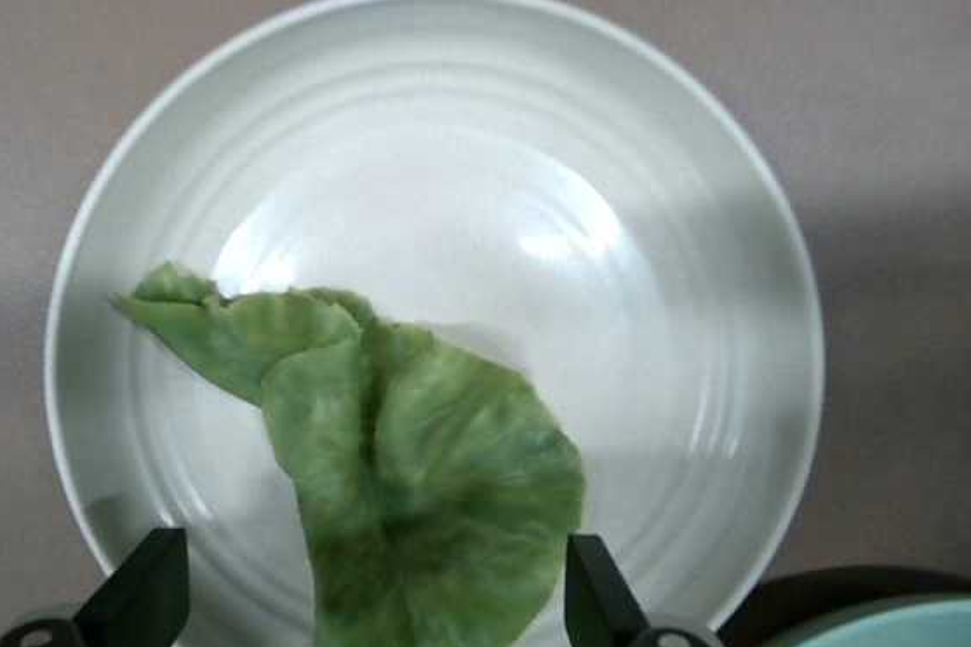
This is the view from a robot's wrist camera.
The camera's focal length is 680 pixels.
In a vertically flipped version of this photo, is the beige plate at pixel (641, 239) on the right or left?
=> Right
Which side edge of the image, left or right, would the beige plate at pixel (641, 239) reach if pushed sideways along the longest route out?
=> Left
